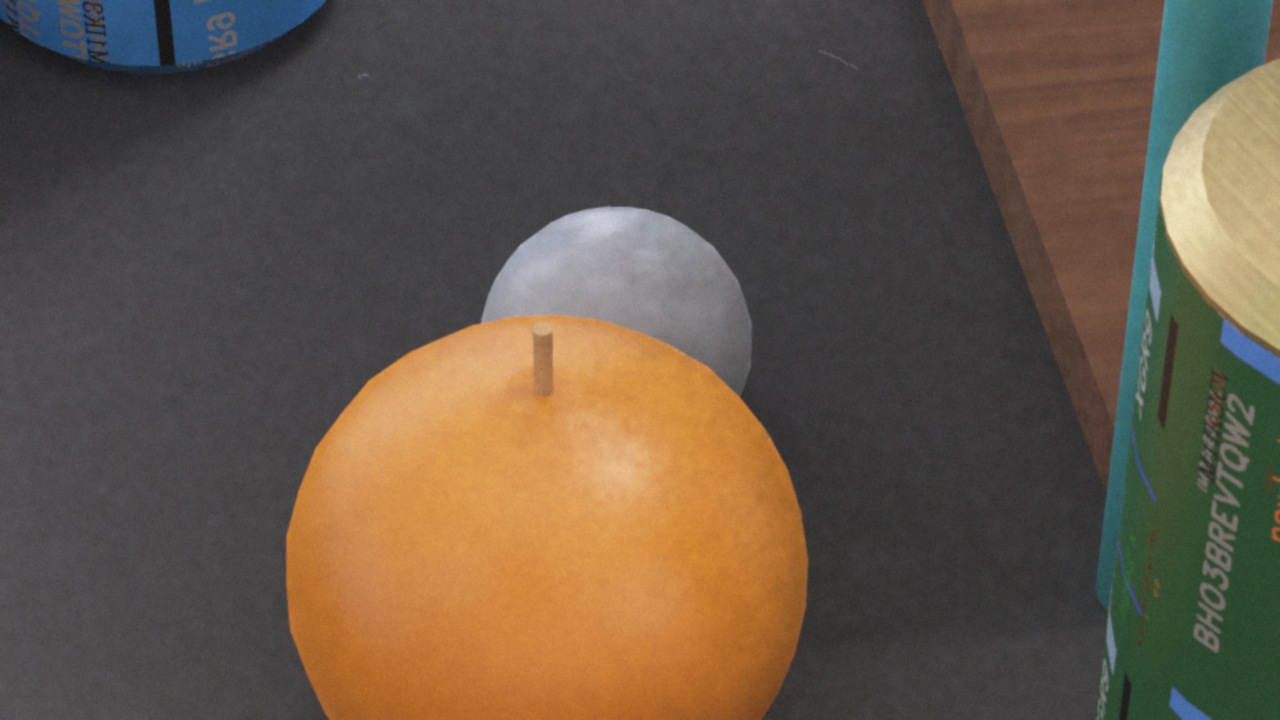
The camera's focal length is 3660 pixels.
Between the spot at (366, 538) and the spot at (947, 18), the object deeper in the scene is the spot at (947, 18).
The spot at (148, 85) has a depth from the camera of 617 millimetres.
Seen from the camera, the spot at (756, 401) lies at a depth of 556 millimetres.
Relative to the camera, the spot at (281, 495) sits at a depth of 540 millimetres.
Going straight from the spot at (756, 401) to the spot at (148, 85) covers 129 millimetres.
